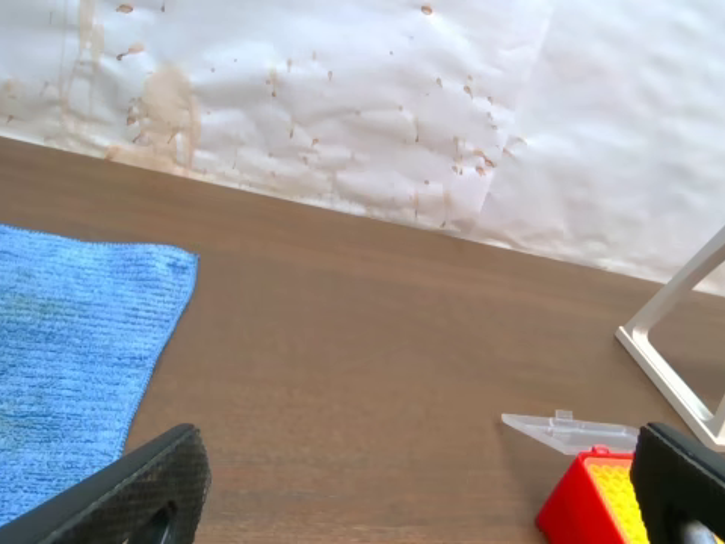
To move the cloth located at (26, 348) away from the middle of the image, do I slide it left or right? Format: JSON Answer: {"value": "left"}
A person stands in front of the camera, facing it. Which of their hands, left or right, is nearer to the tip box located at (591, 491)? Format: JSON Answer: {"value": "left"}
